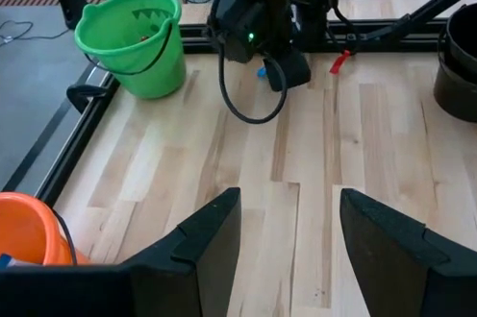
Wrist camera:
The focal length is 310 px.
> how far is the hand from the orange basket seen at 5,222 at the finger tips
37.4 centimeters
